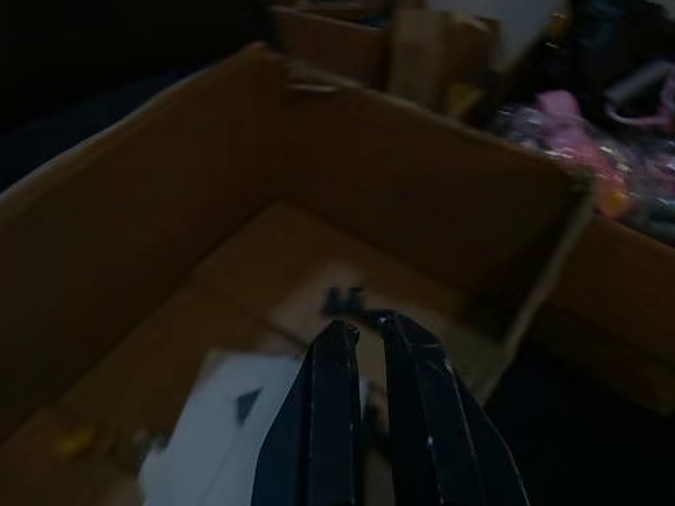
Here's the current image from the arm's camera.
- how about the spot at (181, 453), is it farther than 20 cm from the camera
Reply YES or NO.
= YES
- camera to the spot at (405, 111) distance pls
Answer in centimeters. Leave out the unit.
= 44.8
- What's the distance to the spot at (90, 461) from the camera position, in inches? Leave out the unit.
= 17.2
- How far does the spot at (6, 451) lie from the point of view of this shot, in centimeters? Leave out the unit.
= 43.7
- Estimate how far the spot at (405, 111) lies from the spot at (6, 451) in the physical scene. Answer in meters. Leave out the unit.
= 0.420
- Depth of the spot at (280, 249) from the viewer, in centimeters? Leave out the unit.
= 57.0
